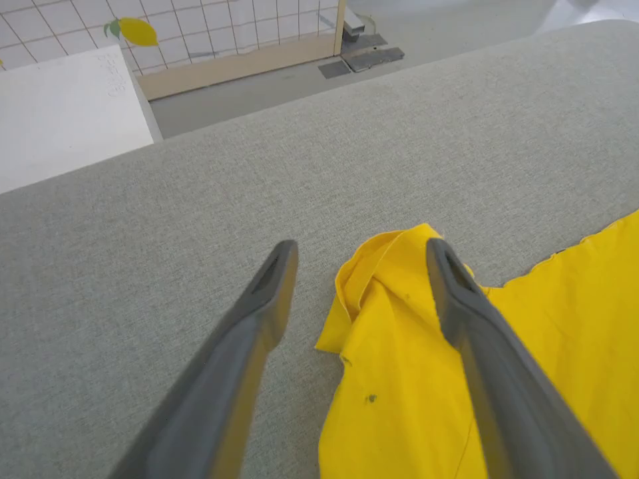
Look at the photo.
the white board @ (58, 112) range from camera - 526 mm
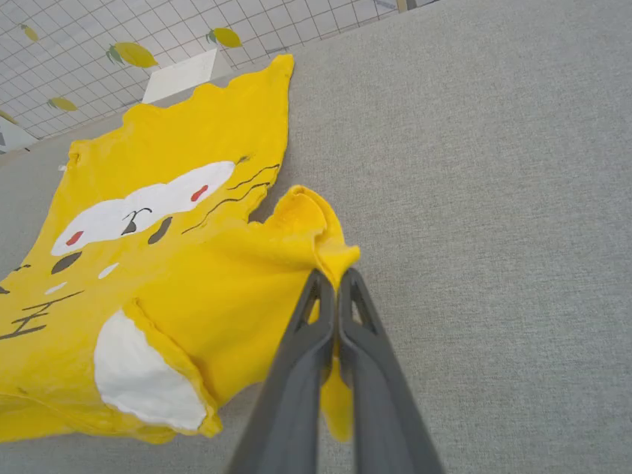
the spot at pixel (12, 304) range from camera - 291 mm
